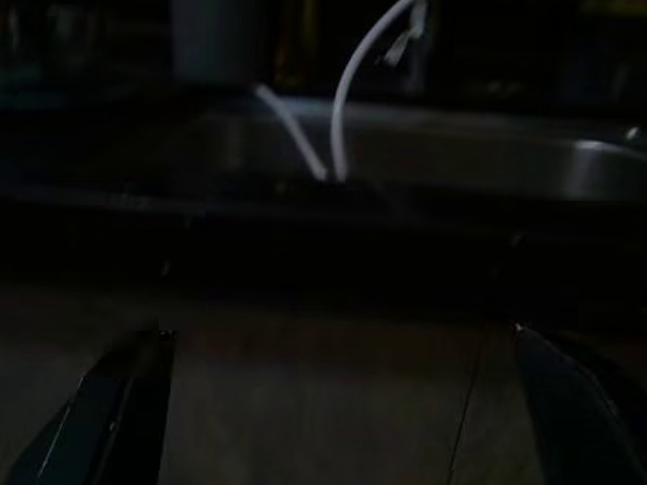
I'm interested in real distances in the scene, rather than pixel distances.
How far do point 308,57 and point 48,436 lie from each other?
0.725 m

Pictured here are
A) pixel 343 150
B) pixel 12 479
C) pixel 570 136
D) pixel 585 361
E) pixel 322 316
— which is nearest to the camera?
pixel 12 479

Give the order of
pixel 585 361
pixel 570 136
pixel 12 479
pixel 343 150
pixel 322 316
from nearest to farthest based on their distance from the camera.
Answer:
pixel 12 479 < pixel 585 361 < pixel 322 316 < pixel 343 150 < pixel 570 136

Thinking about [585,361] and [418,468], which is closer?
[585,361]

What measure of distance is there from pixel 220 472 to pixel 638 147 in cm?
59.8

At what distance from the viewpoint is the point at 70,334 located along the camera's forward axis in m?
0.343

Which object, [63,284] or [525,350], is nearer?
[525,350]

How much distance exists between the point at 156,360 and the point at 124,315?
0.853 feet

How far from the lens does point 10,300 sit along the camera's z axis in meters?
0.335

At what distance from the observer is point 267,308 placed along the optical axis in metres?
0.326

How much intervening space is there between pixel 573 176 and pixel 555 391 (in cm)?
68.2

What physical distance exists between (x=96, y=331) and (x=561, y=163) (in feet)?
1.932

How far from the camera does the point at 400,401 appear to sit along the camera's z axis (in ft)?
1.148

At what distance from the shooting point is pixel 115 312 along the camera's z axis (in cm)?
33.4

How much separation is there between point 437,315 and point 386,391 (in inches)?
2.67

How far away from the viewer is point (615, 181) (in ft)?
2.245

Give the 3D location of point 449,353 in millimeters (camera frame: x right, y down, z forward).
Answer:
(71, 62, 333)

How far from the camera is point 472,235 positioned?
281 millimetres

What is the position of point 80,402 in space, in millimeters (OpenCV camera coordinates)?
(-34, 22, 79)

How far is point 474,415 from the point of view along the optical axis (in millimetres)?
351

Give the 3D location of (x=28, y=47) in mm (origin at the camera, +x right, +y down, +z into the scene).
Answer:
(-215, -143, 419)

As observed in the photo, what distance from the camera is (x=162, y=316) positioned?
1.093ft

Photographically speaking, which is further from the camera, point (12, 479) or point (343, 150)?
point (343, 150)
